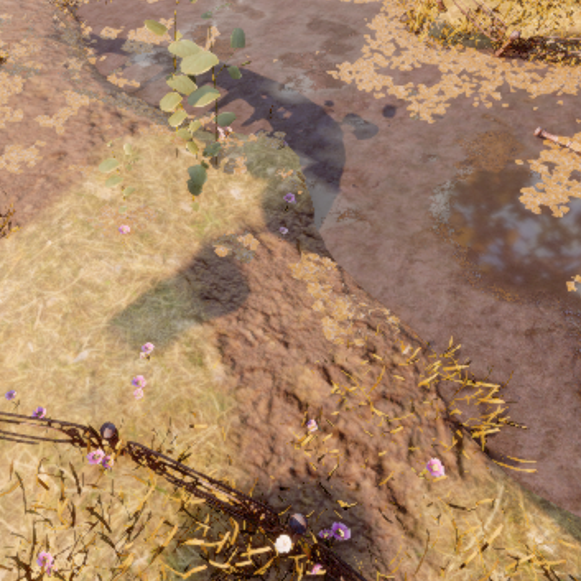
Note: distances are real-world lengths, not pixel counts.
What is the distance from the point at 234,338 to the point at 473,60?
8.67 m

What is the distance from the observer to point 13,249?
7.44 meters

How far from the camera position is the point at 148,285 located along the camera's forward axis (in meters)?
7.29

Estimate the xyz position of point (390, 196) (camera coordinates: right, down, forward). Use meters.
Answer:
(1.62, -1.62, 9.25)

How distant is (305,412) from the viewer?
254 inches

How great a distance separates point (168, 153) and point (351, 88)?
429 centimetres

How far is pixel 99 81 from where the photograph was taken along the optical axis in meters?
10.5

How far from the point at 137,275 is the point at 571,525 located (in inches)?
231

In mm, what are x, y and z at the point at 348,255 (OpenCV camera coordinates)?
(828, -560, 8426)

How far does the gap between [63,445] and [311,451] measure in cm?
287

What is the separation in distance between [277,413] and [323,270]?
2.45 meters

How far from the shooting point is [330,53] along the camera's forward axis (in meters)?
11.9

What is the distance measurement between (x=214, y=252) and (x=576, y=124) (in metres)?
7.33

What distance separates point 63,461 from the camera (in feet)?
18.2

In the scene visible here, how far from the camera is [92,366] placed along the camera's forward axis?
6.37 meters

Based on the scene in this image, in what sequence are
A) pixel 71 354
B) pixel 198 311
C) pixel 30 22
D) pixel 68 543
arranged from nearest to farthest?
pixel 68 543 < pixel 71 354 < pixel 198 311 < pixel 30 22

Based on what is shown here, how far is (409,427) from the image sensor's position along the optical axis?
6.62 m

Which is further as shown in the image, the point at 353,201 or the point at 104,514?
the point at 353,201

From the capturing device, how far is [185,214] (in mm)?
8446

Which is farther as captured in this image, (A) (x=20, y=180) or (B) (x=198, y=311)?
(A) (x=20, y=180)

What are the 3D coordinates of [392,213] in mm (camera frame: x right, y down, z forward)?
(1603, -1301, 9023)

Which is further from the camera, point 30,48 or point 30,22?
point 30,22

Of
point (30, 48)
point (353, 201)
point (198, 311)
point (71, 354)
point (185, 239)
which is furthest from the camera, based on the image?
point (30, 48)
